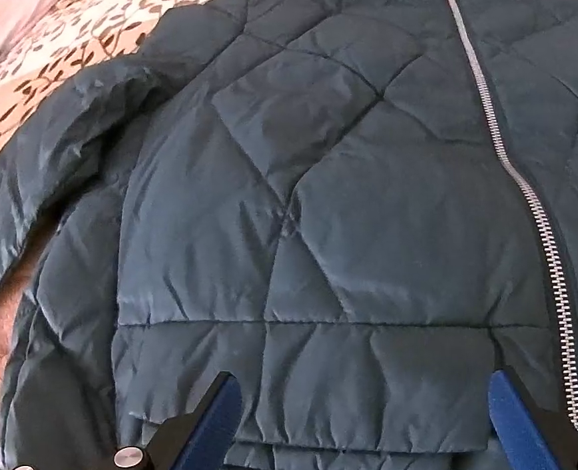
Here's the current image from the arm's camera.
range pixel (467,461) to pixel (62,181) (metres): 0.26
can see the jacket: Yes
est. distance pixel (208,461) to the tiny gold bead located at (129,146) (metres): Not in view
